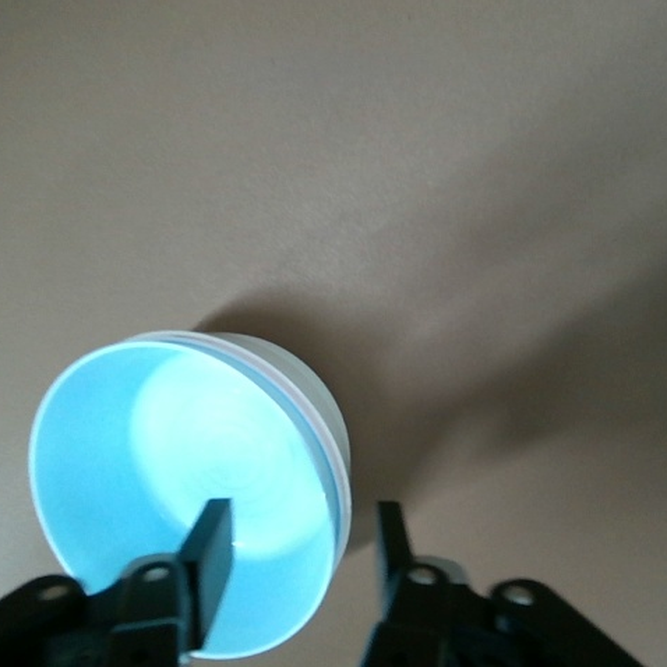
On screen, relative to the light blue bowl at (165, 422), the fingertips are lower.
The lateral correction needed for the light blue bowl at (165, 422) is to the left.
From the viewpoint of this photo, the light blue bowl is 0.240 metres away.
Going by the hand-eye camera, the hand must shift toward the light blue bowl up.
